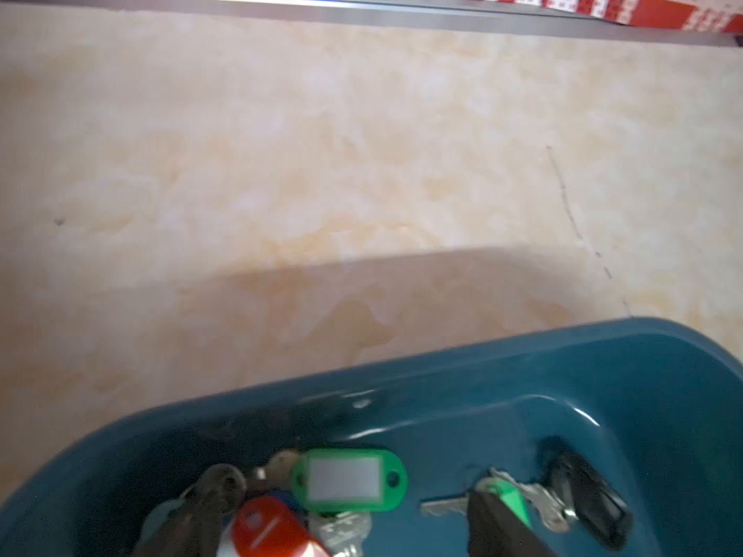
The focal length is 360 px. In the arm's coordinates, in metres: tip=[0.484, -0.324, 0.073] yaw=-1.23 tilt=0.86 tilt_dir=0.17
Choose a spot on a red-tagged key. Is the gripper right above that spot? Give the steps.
Red-tagged key: pixel (287, 556)
Spot straight below the gripper: (317, 495)
Gap right in the image ≈ -0.011 m
Gap up in the image ≈ -0.018 m
Image right, in the arm's axes = (cos(yaw), sin(yaw)) = (cos(-1.23), sin(-1.23)) = (0.334, -0.942)
Image up, in the arm's axes = (-sin(yaw), cos(yaw)) = (0.942, 0.334)
Move = gap right · image right + gap up · image up = -0.011 · (0.334, -0.942) + (-0.018) · (0.942, 0.334) = (-0.021, 0.004) m
Target = tip + move = (0.484, -0.324) + (-0.021, 0.004) = (0.463, -0.320) m
Distance to move = √((-0.021)² + 0.004²) = 0.021 m
Lined up (within 0.02 m)? 0.021 ≥ 0.02, so no
